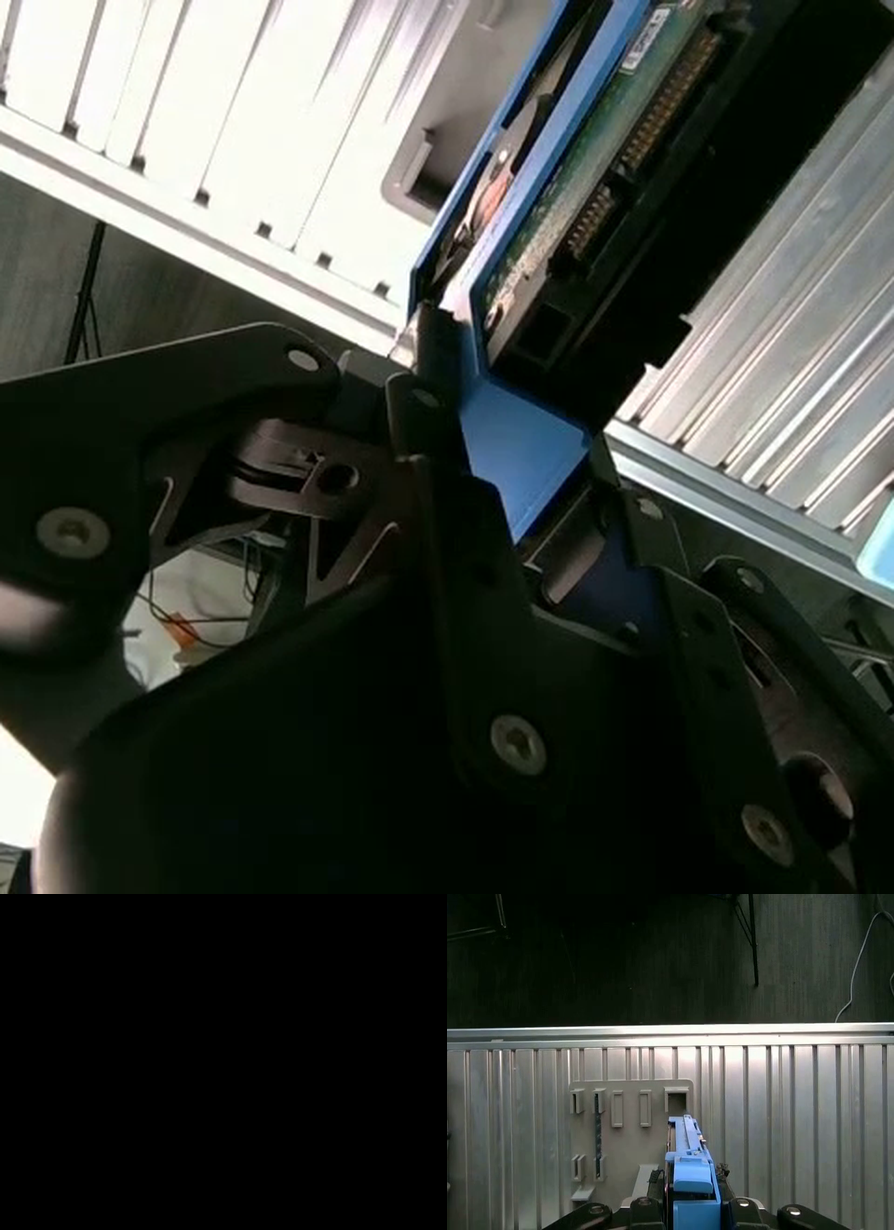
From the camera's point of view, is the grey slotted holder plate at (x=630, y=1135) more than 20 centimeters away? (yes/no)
yes
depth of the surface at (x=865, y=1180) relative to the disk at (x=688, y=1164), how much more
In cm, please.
33.4
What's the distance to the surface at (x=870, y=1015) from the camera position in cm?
125.5
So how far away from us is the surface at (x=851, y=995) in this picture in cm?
125.5
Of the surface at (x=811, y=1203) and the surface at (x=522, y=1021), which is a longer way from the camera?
surface at (x=522, y=1021)
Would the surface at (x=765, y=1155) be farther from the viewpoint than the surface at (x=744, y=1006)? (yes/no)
no
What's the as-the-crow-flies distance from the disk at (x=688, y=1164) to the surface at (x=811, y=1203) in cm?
44.8
